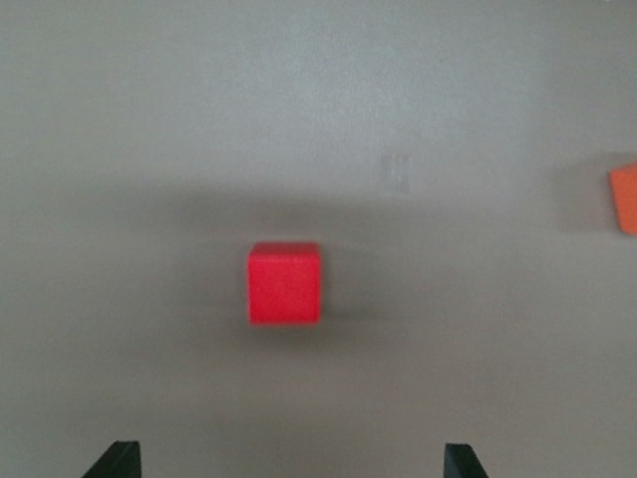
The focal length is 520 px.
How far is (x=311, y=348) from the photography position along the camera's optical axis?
0.41 metres

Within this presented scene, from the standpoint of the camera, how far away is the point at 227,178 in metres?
0.39

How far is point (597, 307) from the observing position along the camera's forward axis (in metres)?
0.41

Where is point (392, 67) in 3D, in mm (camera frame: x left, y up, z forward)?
(-53, 122, 371)

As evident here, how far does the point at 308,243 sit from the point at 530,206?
17.2 cm

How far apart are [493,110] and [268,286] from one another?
20.7 centimetres

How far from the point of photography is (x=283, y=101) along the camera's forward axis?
0.37 metres

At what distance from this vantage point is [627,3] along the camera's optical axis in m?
0.37

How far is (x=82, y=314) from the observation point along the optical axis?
15.86 inches

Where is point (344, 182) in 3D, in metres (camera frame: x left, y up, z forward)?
(-0.020, 0.042, 0.387)

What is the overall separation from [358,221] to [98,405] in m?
0.26

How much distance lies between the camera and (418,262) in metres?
0.40

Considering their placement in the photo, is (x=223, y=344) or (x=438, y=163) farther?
(x=223, y=344)

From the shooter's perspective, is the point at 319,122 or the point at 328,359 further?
the point at 328,359

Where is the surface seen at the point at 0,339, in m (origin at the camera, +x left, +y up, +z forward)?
(0.252, -0.080, 0.406)

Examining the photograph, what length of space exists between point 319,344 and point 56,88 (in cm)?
27.1

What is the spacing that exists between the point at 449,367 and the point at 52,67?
375 millimetres

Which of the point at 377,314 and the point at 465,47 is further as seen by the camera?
the point at 377,314

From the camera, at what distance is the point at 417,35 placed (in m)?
0.37

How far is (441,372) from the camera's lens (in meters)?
0.42

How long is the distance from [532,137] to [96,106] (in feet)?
1.05
